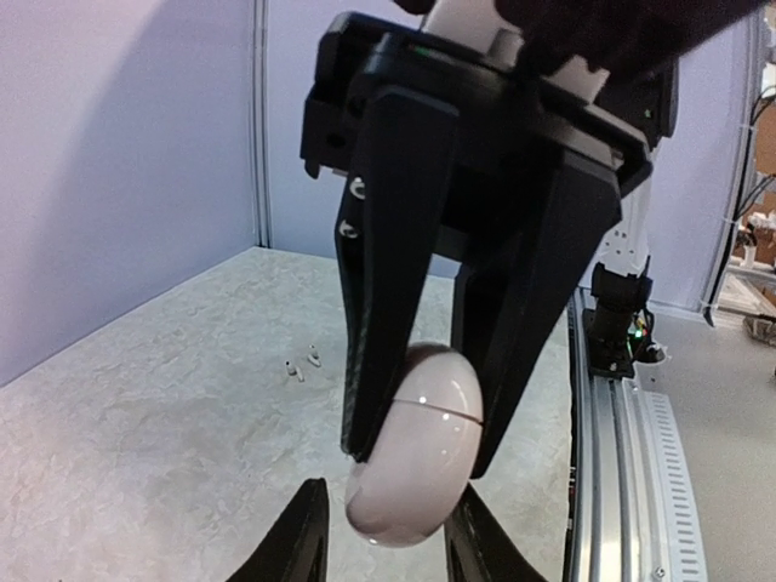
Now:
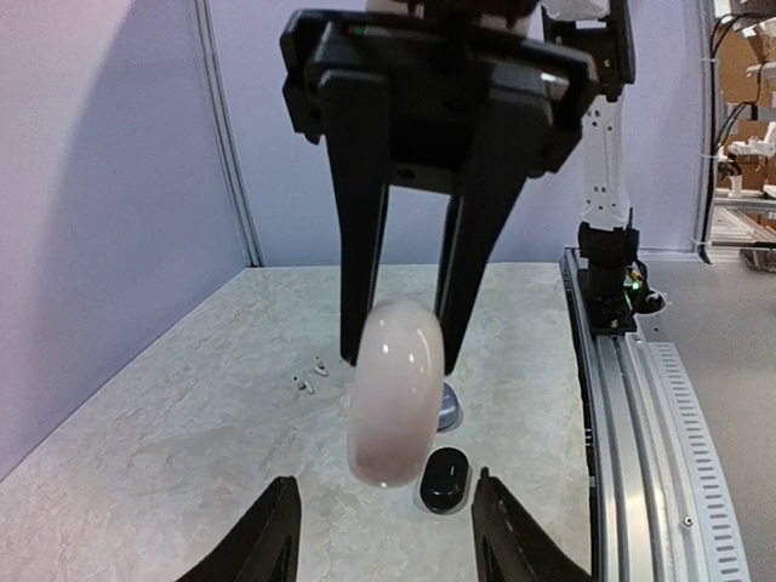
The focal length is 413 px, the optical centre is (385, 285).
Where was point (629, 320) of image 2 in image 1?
[628, 366]
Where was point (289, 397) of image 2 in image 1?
[278, 380]
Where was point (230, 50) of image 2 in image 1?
[281, 28]
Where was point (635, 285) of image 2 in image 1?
[639, 333]
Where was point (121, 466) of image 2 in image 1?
[94, 417]
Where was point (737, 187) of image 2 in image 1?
[750, 258]
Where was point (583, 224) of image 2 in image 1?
[599, 265]
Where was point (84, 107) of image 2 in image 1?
[127, 52]
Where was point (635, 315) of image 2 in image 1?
[635, 363]
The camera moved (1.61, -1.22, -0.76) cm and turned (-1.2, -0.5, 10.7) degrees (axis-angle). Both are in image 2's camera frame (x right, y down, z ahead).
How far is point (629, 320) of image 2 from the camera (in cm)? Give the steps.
Match in image 1: (628, 366)
Lens distortion: too large to triangulate
Depth ~ 51.1 cm
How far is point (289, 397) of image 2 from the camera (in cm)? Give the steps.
Match in image 1: (278, 380)
Lens distortion: small
Without the rotation = (278, 380) rotated by (1.2, 0.5, -10.7) degrees = (301, 389)
Parallax in x = 301 - 289 = 12 px
Pixels from centre = 301 - 385 = -84 px
Depth = (focal length * move right - pixels from centre * move ahead) / parallax = (413 * 1.61 - (-84) * (-0.76)) / 12 = (664.93 - 63.84) / 12 = 601.09 / 12 = 50.1 cm
